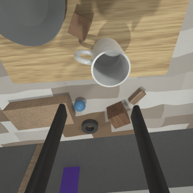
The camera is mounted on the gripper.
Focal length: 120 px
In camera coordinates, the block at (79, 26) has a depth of 0.233 metres.
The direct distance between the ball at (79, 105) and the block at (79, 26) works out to 0.208 metres.
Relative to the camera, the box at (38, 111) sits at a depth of 0.357 metres.
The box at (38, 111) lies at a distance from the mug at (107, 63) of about 0.242 metres.
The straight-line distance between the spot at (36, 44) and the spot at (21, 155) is 2.702 metres.
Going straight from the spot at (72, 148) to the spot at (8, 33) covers 2.240 metres.
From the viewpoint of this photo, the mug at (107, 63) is 0.312 metres away.
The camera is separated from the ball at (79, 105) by 0.360 metres.
